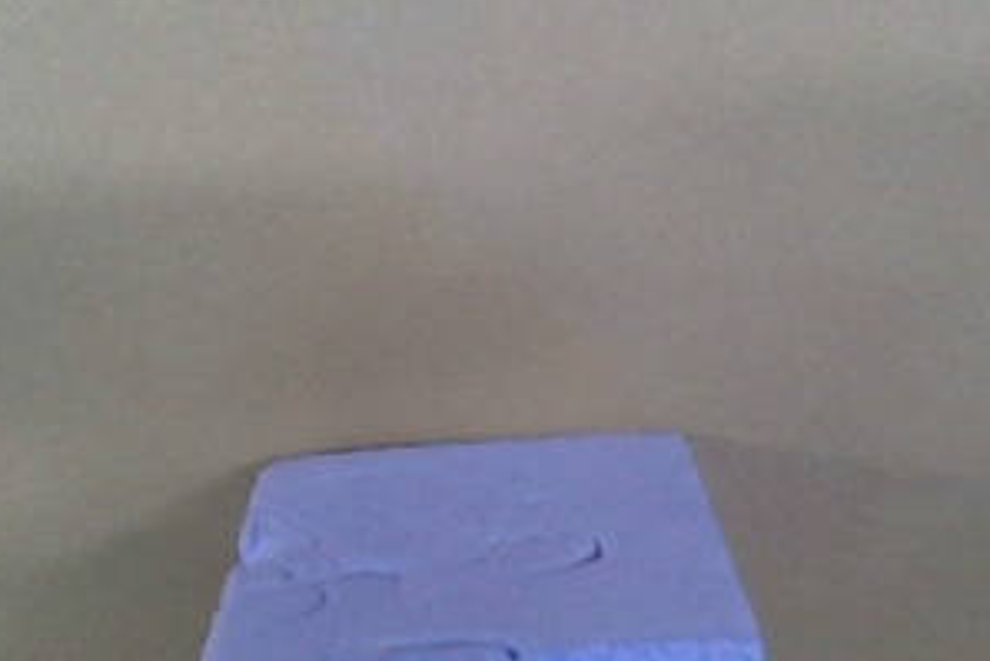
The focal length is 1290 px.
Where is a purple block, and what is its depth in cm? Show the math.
Pixel: (486, 632)
Opposite edges: (206, 649), (750, 614)
Apparent span = √((750 - 206)² + (649 - 614)²) = 545 px
Actual span ≈ 5.6 cm
Distance from the camera = focal length × actual span / apparent span = 1290 × 5.6 / 545 = 13.3 cm
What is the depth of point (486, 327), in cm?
17.7
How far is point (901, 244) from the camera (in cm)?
17.5
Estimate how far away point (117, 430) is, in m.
0.18
